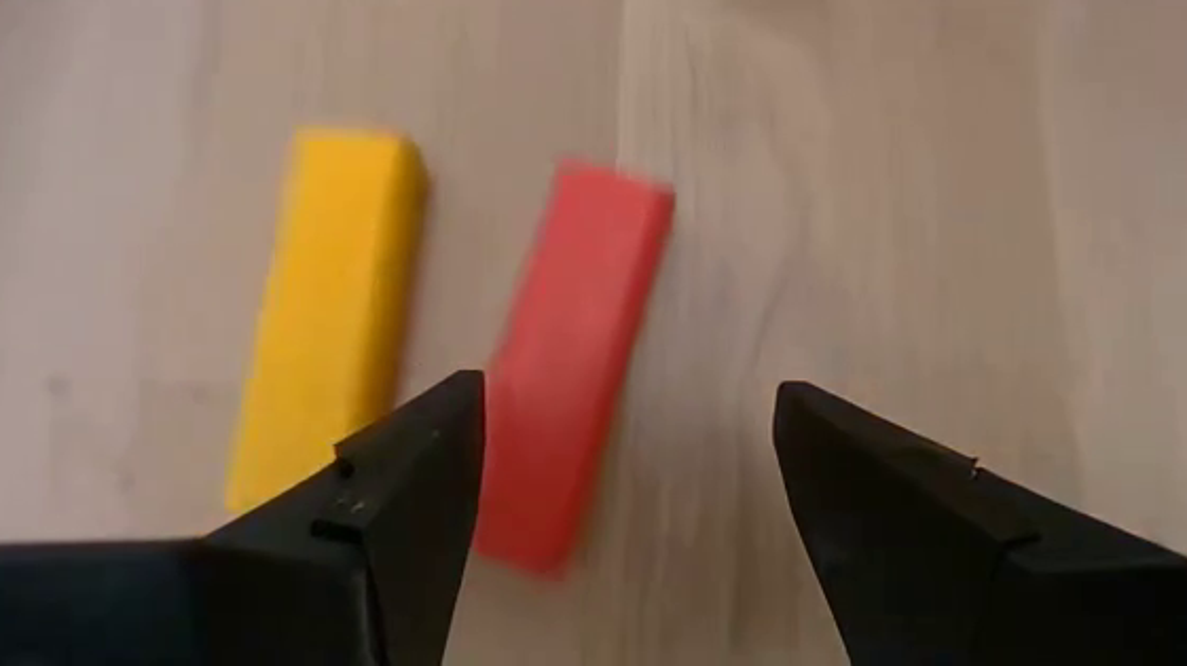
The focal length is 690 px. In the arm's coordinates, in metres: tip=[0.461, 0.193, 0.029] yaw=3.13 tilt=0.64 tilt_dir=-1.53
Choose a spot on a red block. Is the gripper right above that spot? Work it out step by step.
Red block: at (570, 362)
Spot straight below the gripper: (642, 428)
Offset right in the picture ~ -0.014 m
Offset up in the picture ~ 0.011 m
Picture right, in the arm's axes = (cos(yaw), sin(yaw)) = (cos(3.13), sin(3.13)) = (-1.000, 0.012)
Picture up, in the arm's axes = (-sin(yaw), cos(yaw)) = (-0.012, -1.000)
Move = offset right * picture right + offset up * picture up = -0.014 * (-1.000, 0.012) + 0.011 * (-0.012, -1.000) = (0.014, -0.011) m
Target = tip + move = (0.461, 0.193) + (0.014, -0.011) = (0.475, 0.182) m
Length of the move = sqrt(0.014**2 + (-0.011)**2) = 0.018 m
Lined up (within 0.02 m)? 0.018 < 0.02, so yes
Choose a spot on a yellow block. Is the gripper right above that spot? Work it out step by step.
Yellow block: at (326, 337)
Spot straight below the gripper: (642, 428)
Offset right in the picture ~ -0.058 m
Offset up in the picture ~ 0.014 m
Picture right, in the arm's axes = (cos(yaw), sin(yaw)) = (cos(3.13), sin(3.13)) = (-1.000, 0.012)
Picture up, in the arm's axes = (-sin(yaw), cos(yaw)) = (-0.012, -1.000)
Move = offset right * picture right + offset up * picture up = -0.058 * (-1.000, 0.012) + 0.014 * (-0.012, -1.000) = (0.058, -0.015) m
Target = tip + move = (0.461, 0.193) + (0.058, -0.015) = (0.519, 0.178) m
Length of the move = sqrt(0.058**2 + (-0.015)**2) = 0.060 m
Lined up (within 0.02 m)? 0.060 >= 0.02, so no
